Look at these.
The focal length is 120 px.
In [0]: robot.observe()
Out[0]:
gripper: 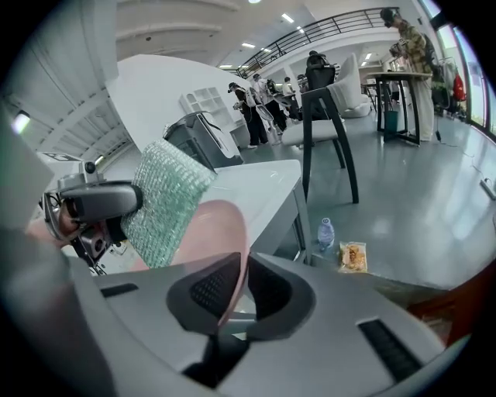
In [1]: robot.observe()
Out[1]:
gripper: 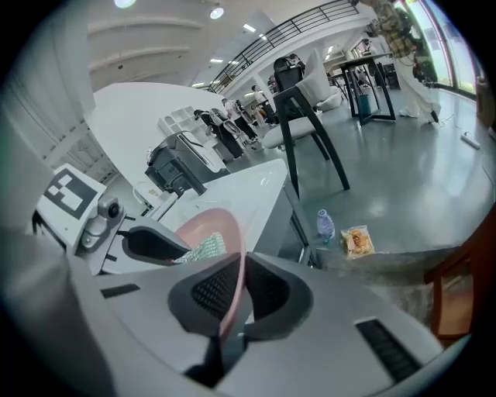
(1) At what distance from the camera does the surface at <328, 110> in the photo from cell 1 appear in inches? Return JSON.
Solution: {"result_in": 79.1}
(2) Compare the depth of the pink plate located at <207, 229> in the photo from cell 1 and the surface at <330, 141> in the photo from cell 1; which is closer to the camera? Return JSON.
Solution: {"result": "pink plate located at <207, 229> in the photo from cell 1"}
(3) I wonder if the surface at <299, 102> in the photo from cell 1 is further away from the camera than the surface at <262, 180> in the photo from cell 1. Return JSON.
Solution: {"result": true}
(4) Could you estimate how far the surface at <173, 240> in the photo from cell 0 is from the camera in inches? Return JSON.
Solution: {"result_in": 3.7}
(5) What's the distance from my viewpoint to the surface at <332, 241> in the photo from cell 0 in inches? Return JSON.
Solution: {"result_in": 16.9}
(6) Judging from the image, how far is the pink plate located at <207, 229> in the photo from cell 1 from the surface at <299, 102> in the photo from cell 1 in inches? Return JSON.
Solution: {"result_in": 22.3}
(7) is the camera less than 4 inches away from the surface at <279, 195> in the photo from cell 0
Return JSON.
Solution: {"result": false}
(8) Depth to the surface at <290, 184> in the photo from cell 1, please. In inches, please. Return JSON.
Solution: {"result_in": 10.5}
